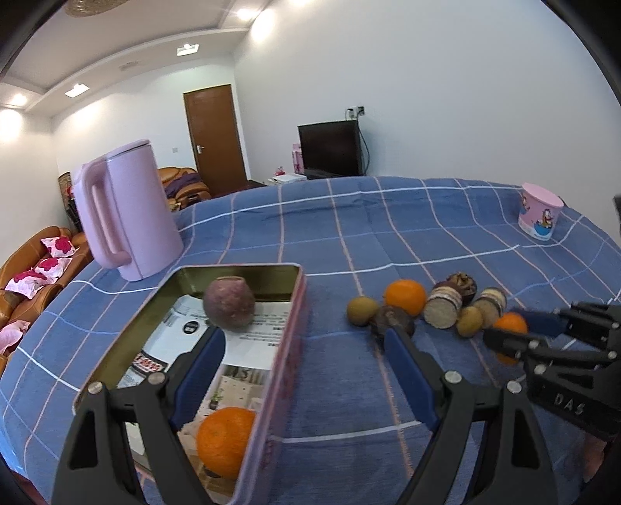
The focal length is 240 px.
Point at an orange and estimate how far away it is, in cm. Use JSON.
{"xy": [225, 441], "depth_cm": 9.4}
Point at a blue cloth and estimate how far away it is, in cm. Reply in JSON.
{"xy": [388, 233], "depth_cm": 34.1}
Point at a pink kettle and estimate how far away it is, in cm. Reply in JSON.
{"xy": [128, 210], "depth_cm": 27.3}
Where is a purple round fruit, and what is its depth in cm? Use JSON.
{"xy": [229, 303], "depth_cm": 18.7}
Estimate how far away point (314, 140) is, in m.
1.771
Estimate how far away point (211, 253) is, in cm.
35.4
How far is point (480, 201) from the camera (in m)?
0.355
